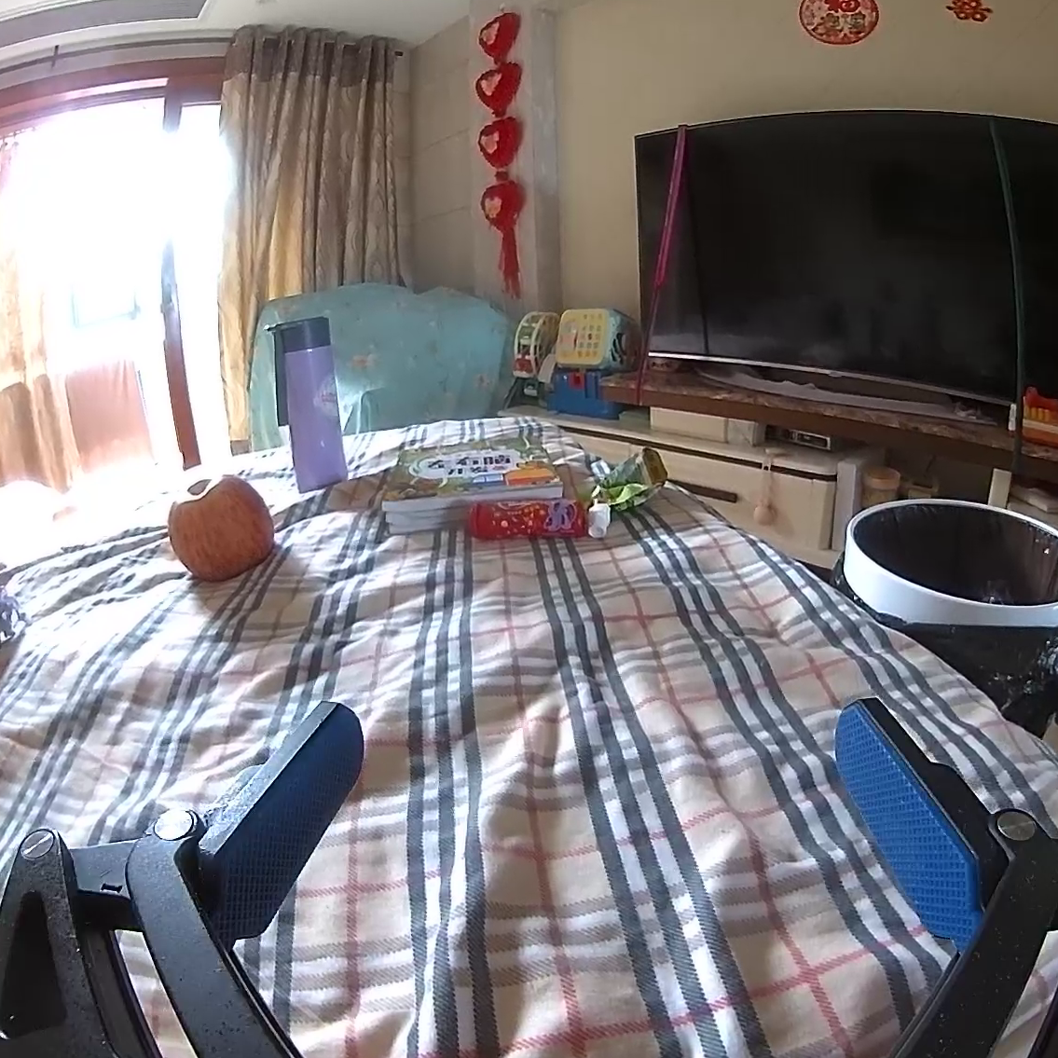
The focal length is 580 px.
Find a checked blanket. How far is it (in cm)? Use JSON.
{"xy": [546, 671], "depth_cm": 28.8}
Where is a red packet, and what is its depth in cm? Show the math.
Position in the image: (529, 517)
Edge pixels: (468, 521), (585, 518)
Span in pixels = √((585 - 468)² + (521 - 518)²) = 117 px
True span ≈ 9.2 cm
Depth = focal length · true span / span in pixels = 580 · 9.2 / 117 = 45.6 cm
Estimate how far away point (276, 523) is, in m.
0.478
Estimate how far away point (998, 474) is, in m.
0.999
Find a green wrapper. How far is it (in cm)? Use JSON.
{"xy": [628, 486], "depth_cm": 48.1}
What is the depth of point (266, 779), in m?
0.072
